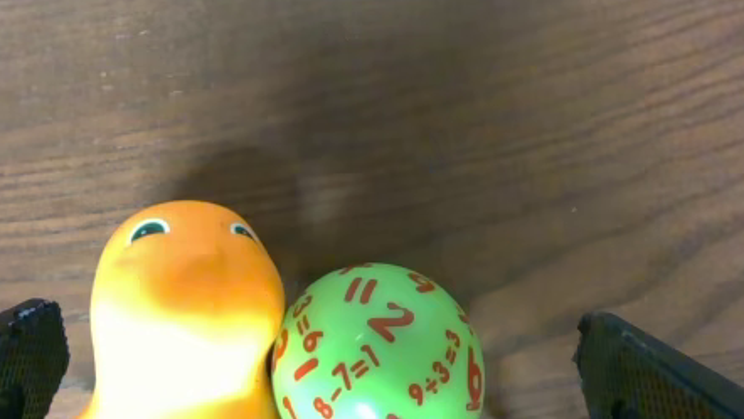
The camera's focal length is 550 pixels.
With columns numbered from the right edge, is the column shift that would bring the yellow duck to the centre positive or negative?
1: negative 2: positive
1: negative
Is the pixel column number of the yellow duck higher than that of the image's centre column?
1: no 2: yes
1: no
